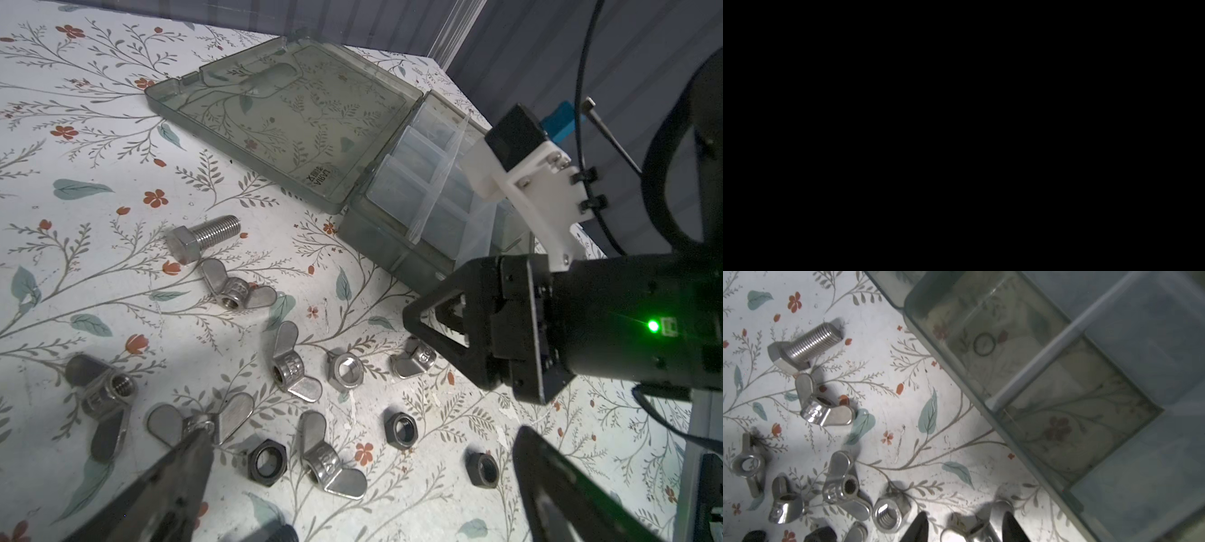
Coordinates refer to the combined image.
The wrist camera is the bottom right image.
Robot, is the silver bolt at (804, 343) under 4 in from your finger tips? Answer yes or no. no
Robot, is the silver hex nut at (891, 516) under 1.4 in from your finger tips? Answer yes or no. no
